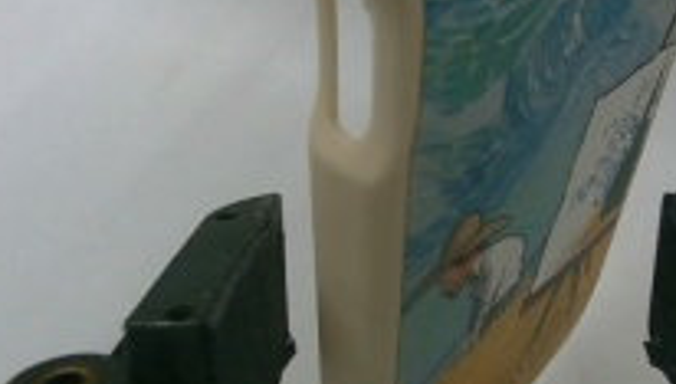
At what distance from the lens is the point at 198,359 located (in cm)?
7.0

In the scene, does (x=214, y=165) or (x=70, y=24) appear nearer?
(x=214, y=165)

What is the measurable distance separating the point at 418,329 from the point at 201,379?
0.121ft

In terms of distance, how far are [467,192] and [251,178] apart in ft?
0.54

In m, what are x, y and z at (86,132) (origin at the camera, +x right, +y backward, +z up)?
(-0.092, -0.276, 0.022)

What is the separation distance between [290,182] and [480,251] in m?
0.15

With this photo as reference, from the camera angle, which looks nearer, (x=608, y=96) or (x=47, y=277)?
(x=608, y=96)

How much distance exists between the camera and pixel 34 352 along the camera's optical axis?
0.700 ft

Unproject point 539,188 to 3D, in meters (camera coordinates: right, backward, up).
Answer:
(0.032, -0.109, 0.001)

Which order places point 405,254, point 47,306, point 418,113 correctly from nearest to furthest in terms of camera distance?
point 418,113, point 405,254, point 47,306

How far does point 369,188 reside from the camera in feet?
0.25

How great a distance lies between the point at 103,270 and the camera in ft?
0.76

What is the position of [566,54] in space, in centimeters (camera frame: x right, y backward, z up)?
(3.1, -9.6, 1.9)

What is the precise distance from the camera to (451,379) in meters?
0.11

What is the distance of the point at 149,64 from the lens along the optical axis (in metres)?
0.30

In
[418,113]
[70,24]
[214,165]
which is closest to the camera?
[418,113]

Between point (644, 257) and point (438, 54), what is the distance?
167mm

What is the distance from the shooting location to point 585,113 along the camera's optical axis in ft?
0.29

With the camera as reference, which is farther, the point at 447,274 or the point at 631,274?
the point at 631,274

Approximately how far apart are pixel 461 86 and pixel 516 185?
2.9 centimetres

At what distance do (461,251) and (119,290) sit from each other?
0.500ft

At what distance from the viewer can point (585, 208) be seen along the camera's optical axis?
0.12 meters

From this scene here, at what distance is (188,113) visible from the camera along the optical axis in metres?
0.28
